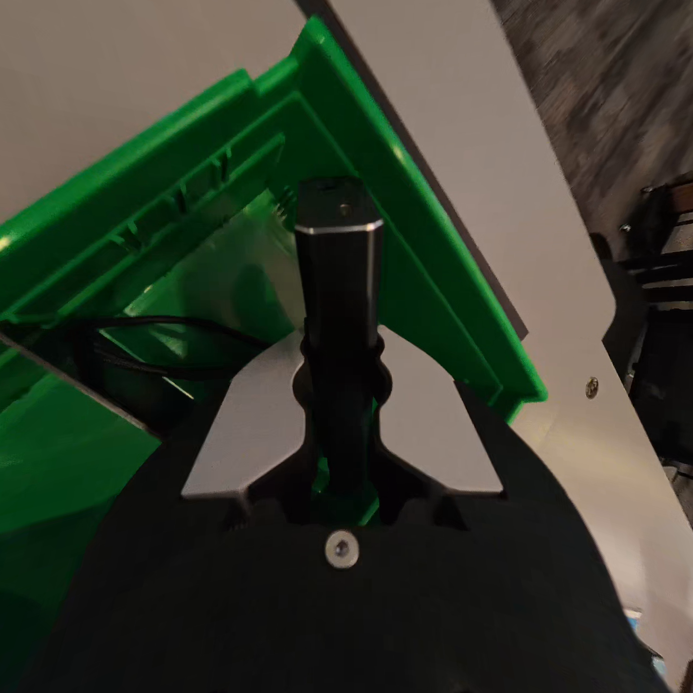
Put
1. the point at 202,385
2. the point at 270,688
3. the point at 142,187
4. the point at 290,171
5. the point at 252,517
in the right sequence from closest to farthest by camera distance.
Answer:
the point at 270,688
the point at 252,517
the point at 142,187
the point at 290,171
the point at 202,385

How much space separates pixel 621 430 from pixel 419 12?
65.0 cm

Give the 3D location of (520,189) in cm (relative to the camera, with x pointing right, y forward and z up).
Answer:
(17.9, 29.9, 16.2)

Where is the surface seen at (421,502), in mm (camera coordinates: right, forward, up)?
(16, 60, -32)

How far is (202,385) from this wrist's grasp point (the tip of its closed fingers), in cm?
10.4

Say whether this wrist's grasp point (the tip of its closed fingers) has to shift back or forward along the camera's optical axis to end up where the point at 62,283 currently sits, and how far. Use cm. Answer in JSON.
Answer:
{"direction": "back", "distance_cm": 4.5}

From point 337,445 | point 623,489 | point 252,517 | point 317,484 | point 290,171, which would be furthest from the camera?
point 623,489

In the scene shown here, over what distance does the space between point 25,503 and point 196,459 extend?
168mm

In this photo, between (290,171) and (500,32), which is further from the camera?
(500,32)

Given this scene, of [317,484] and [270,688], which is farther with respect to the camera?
[317,484]

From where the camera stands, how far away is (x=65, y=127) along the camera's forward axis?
15.0 cm

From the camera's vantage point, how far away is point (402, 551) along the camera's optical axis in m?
0.050

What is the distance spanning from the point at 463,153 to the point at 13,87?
29.8cm

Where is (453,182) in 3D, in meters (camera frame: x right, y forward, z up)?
(0.097, 0.262, 0.147)

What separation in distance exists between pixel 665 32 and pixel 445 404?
3.155m

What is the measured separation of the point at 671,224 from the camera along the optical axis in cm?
171.7

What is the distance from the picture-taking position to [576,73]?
1427 mm

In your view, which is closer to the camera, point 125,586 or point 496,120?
point 125,586

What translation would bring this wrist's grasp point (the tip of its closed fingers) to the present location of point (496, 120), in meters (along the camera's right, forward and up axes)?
(0.143, 0.131, 0.208)

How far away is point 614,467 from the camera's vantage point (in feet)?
1.664

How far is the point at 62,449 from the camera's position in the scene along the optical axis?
15.9 centimetres

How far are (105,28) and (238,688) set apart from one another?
10.48 inches

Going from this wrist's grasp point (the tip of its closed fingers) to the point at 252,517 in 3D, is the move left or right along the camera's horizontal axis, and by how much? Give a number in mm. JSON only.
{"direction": "left", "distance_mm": 18}

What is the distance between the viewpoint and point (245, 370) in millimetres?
100

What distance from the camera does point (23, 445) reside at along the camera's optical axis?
152mm

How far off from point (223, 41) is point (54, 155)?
0.118 metres

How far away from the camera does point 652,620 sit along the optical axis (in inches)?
25.67
